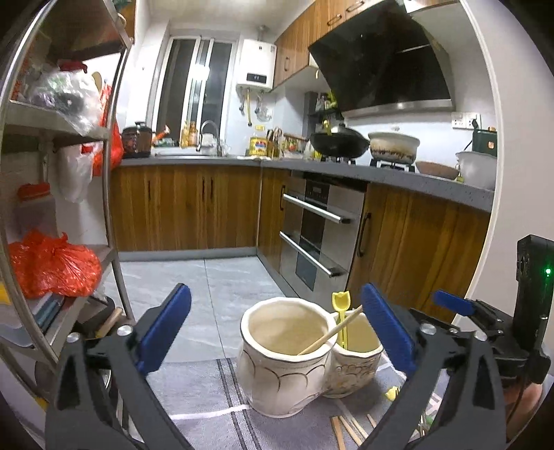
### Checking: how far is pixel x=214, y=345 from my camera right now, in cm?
83.7

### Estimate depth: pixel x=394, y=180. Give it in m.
0.492

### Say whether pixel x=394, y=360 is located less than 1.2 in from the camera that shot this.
No

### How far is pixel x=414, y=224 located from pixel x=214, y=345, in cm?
91.6

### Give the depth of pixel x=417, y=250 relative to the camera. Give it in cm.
45.7

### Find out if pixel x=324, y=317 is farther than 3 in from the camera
Yes

